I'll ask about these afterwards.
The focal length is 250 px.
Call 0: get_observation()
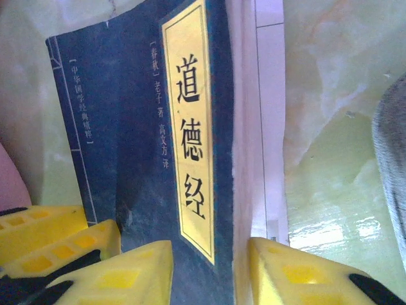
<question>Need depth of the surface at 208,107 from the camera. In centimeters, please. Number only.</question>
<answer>8.5</answer>
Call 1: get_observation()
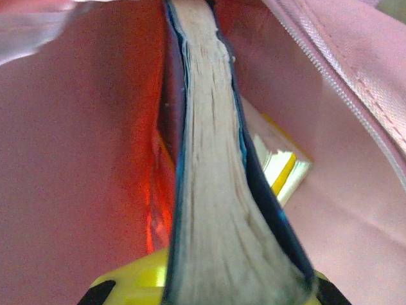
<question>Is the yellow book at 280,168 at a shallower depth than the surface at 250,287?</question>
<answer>No.</answer>
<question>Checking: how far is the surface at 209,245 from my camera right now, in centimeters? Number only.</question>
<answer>6.1</answer>
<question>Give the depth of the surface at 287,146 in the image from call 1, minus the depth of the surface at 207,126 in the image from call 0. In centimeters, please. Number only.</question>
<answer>4.6</answer>
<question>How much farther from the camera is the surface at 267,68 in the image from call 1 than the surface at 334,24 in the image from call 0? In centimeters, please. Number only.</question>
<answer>4.4</answer>
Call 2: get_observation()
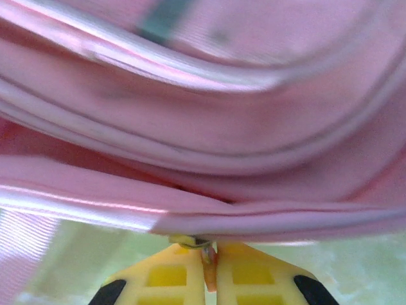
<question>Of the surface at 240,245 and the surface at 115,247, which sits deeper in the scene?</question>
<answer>surface at 115,247</answer>
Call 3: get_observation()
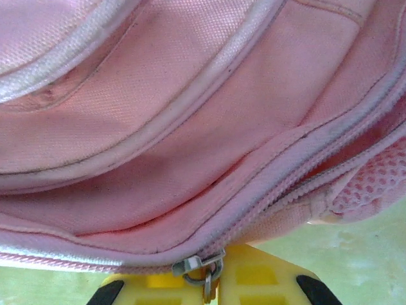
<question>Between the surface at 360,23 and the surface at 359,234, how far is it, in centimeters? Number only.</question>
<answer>10.5</answer>
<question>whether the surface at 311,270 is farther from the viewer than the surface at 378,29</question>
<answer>Yes.</answer>
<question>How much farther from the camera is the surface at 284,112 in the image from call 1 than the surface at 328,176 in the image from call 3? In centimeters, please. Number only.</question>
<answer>4.9</answer>
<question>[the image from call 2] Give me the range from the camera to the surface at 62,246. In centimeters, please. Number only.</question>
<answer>13.4</answer>
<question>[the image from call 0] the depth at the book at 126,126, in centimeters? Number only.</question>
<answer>13.7</answer>
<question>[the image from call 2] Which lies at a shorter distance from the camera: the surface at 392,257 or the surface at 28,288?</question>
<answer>surface at 28,288</answer>
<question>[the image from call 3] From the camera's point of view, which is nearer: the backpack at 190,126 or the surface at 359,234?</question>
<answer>backpack at 190,126</answer>
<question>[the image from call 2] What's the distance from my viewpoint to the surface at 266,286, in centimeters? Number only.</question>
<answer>6.0</answer>
